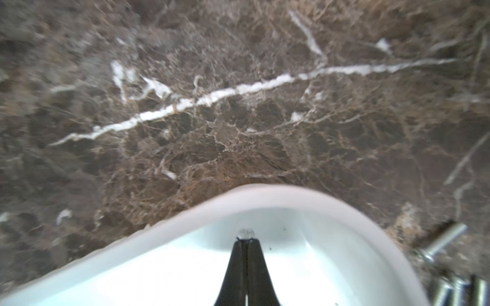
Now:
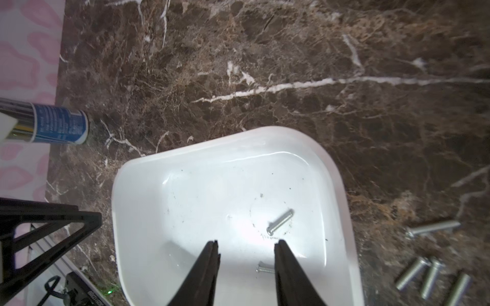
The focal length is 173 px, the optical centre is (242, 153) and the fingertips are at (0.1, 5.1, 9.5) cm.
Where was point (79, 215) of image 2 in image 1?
out of view
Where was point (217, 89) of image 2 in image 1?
[101, 114]
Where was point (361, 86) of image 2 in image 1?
[328, 81]
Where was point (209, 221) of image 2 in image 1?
out of view
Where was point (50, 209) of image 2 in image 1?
out of view
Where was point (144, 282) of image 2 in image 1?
out of view
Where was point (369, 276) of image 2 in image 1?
out of view
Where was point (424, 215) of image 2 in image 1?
[429, 226]
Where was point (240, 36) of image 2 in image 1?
[125, 16]
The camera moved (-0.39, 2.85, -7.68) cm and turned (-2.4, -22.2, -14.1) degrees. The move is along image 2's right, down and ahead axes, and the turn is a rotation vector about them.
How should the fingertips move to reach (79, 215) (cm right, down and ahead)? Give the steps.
Match in image 1: out of view, so can't triangulate
Depth ~ 16.8 cm
Right of the camera ~ -16.0 cm
Down from the camera ~ 5.6 cm
Offset = (right, down, depth) - fingertips = (-16.0, 5.6, 16.8) - (0.1, 5.1, 9.5) = (-16.1, 0.5, 7.3) cm
Between the fingers? no
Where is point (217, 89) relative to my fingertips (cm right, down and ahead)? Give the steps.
Match in image 1: (101, 114)
Lens distortion: small
Without the rotation = (101, 114) rotated by (2.4, 22.2, 14.1) degrees = (199, 94)
Shift in x = 199 - 217 = -18 px
Pixels from centre = 199 - 242 = -43 px
Depth = (focal length * move right - pixels from centre * move ahead) / shift = (173 * (-0.39) - (-43) * (-7.68)) / (-18) = (-67.47 - 330.24) / (-18) = -397.71 / (-18) = 22.1 cm
Right of the camera ~ -3.3 cm
Down from the camera ~ -7.7 cm
Offset = (right, down, depth) - fingertips = (-3.3, -7.7, 22.1) - (0.1, 5.1, 9.5) = (-3.4, -12.8, 12.6) cm
Between the fingers? no
